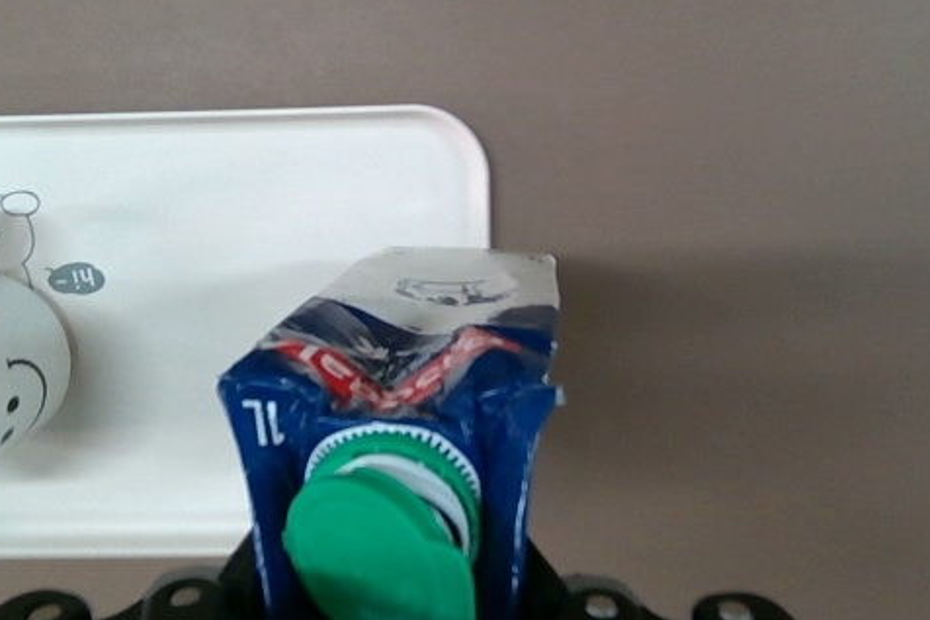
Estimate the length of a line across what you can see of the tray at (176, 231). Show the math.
Real span ≈ 22.5 cm
Opposite edges: (160, 114), (172, 554)
Apparent span = √((172 - 160)² + (554 - 114)²) = 440 px
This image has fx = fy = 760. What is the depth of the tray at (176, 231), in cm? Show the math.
Distance = focal length · real span / apparent span = 760 · 22.5 / 440 = 38.9 cm
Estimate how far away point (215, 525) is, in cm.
39.1
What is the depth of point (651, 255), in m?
0.367
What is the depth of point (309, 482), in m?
0.111
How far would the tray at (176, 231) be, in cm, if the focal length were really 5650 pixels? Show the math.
Distance = focal length · real span / apparent span = 5650 · 22.5 / 440 = 288.9 cm
